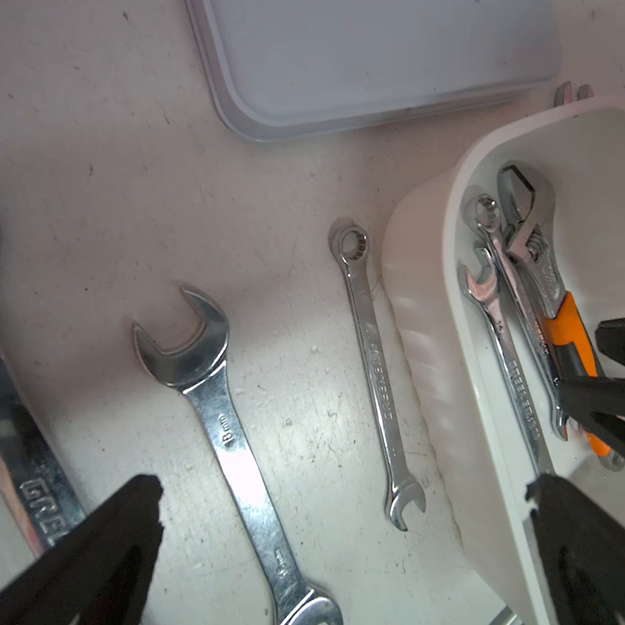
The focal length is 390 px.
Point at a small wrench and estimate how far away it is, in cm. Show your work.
Pixel: (405, 491)
Opposite edges: (346, 226), (405, 503)
Span in the image = √((405 - 346)² + (503 - 226)²) = 283 px
Actual span ≈ 13.8 cm
Distance from the camera = focal length × actual span / span in the image = 390 × 13.8 / 283 = 19.0 cm
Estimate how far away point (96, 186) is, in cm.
14.8
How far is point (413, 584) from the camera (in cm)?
21.0
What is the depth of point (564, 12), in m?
0.271
